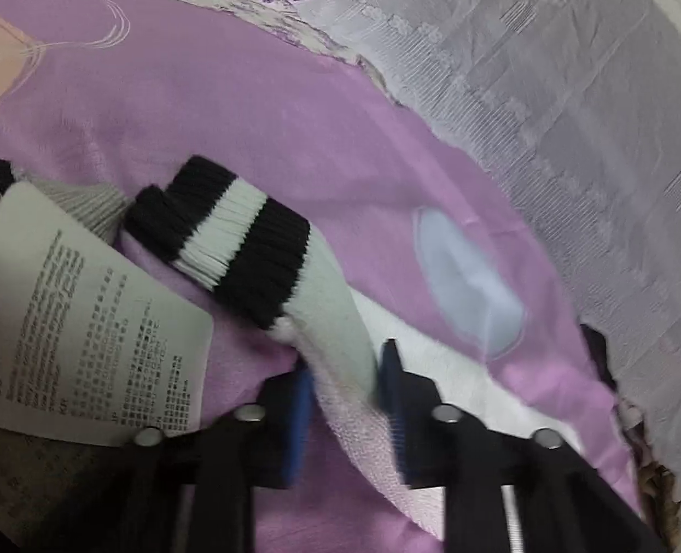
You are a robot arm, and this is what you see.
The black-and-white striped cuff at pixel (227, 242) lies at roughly 11.3cm from the camera.
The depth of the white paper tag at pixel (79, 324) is 5.8cm.
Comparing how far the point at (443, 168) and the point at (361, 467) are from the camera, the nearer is the point at (361, 467).
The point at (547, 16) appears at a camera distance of 39.2cm.
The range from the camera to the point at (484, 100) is 51.7cm.
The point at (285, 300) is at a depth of 11.2cm.
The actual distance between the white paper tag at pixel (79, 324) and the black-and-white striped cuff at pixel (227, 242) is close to 6.3cm.
